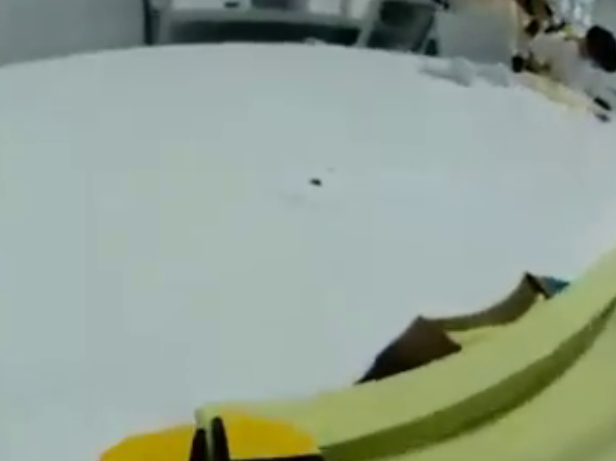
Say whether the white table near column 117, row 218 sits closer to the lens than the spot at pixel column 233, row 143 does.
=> Yes
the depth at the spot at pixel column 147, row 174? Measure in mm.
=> It's roughly 306mm from the lens.
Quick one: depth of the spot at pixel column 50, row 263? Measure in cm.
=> That's 20.7cm.
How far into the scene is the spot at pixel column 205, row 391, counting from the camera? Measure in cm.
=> 16.6cm, roughly.
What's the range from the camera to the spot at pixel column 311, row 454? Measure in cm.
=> Somewhere near 8.6cm.
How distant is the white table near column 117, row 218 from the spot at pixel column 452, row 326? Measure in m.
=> Approximately 0.227m.
